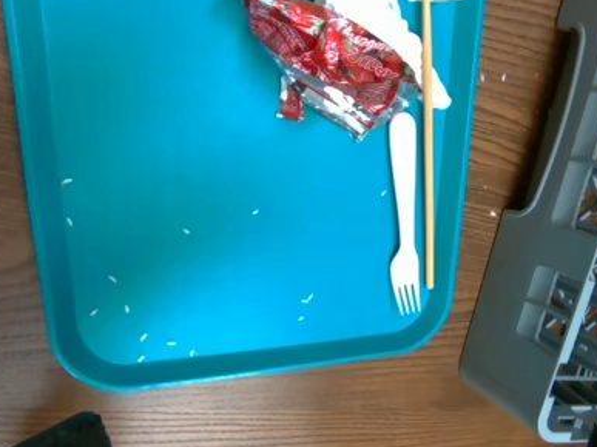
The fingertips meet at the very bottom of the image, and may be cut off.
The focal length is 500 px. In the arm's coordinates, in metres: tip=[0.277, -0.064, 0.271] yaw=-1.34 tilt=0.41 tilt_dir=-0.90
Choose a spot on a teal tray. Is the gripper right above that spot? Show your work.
Teal tray: at (221, 208)
Spot straight below the gripper: (198, 205)
Gap right in the picture: about 0.015 m
Gap up in the picture: about -0.003 m
Picture right, in the arm's axes = (cos(yaw), sin(yaw)) = (cos(-1.34), sin(-1.34)) = (0.229, -0.973)
Picture up, in the arm's axes = (-sin(yaw), cos(yaw)) = (0.973, 0.229)
Move = gap right * picture right + gap up * picture up = 0.015 * (0.229, -0.973) + (-0.003) * (0.973, 0.229) = (0.001, -0.015) m
New position = tip + move = (0.277, -0.064) + (0.001, -0.015) = (0.278, -0.079) m
Length of the move = sqrt(0.001^2 + (-0.015)^2) = 0.015 m
Lined up (within 0.02 m)? 0.015 < 0.02, so yes
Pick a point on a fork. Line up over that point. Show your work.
Fork: at (403, 122)
Spot straight below the gripper: (198, 205)
Gap right in the picture: about 0.150 m
Gap up in the picture: about 0.055 m
Picture right, in the arm's axes = (cos(yaw), sin(yaw)) = (cos(-1.34), sin(-1.34)) = (0.229, -0.973)
Picture up, in the arm's axes = (-sin(yaw), cos(yaw)) = (0.973, 0.229)
Move = gap right * picture right + gap up * picture up = 0.150 * (0.229, -0.973) + 0.055 * (0.973, 0.229) = (0.088, -0.133) m
New position = tip + move = (0.277, -0.064) + (0.088, -0.133) = (0.365, -0.197) m
Length of the move = sqrt(0.088^2 + (-0.133)^2) = 0.159 m
Lined up to begin with (within 0.02 m)? 0.159 >= 0.02, so no
